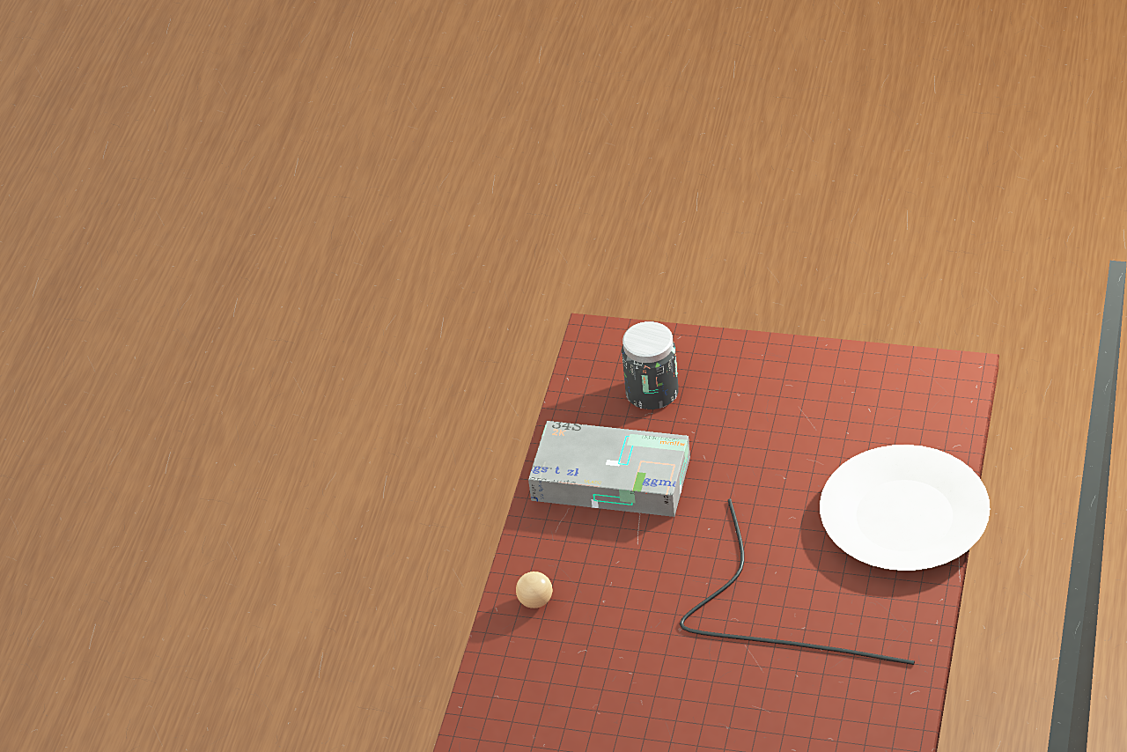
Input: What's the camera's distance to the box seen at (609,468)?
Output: ~3.35 metres.
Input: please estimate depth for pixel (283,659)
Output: ~4.35 metres.
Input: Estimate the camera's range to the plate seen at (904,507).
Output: ~3.32 metres.
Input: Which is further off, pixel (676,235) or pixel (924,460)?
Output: Pixel (676,235).
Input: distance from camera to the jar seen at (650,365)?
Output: ~3.41 metres.
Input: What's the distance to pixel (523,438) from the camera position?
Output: ~4.65 metres.
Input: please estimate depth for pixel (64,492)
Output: ~4.65 metres.
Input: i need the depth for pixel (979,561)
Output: ~4.37 metres.
